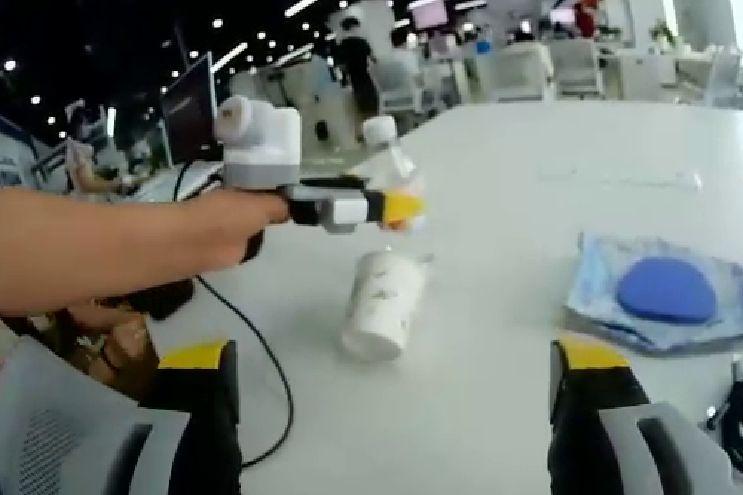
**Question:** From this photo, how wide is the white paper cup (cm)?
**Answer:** 5.4 centimetres

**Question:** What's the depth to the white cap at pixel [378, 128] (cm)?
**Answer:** 29.7 centimetres

